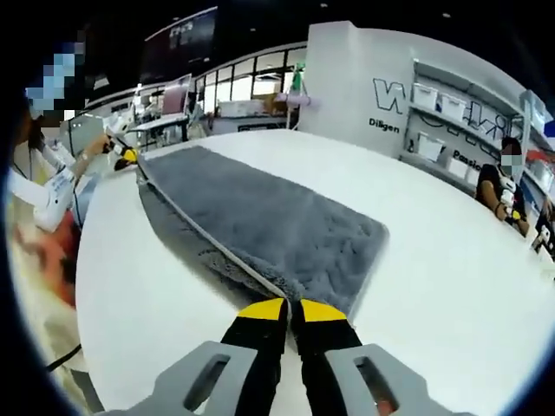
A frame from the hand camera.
[request] Tell me how far into the scene the spot at (270,97) sits, measured from the camera. Give it in m. Reply in plain English.
[reply] Estimated at 2.51m.
[request] Tell me how far into the scene the spot at (323,100) sits, measured from the camera. Give it in m. Reply in plain English.
[reply] Estimated at 2.37m.
[request] Tell me how far into the scene the spot at (321,122) sits, measured from the camera. Give it in m. Reply in plain English.
[reply] Estimated at 2.57m.
[request] Tell me how far into the scene the spot at (304,172) sits, measured from the camera. Give it in m. Reply in plain English.
[reply] Estimated at 0.46m.
